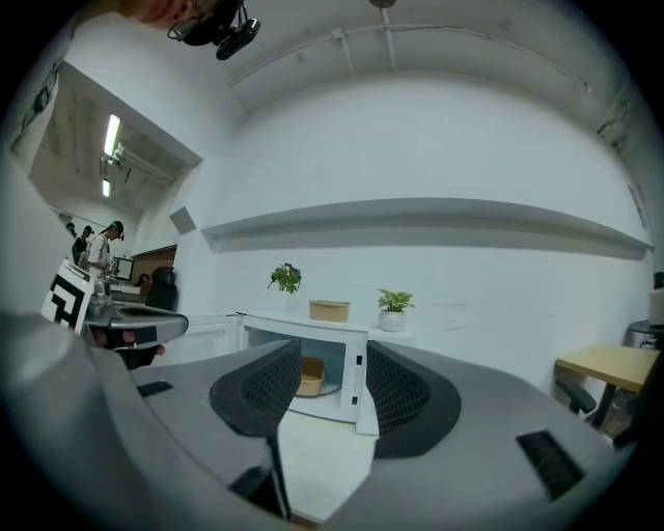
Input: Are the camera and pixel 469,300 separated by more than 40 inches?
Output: nope
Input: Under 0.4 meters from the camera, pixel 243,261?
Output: nope
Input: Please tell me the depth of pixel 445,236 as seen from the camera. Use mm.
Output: Somewhere near 649 millimeters.
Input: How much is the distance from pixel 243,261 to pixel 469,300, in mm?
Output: It comes to 1349 millimeters.
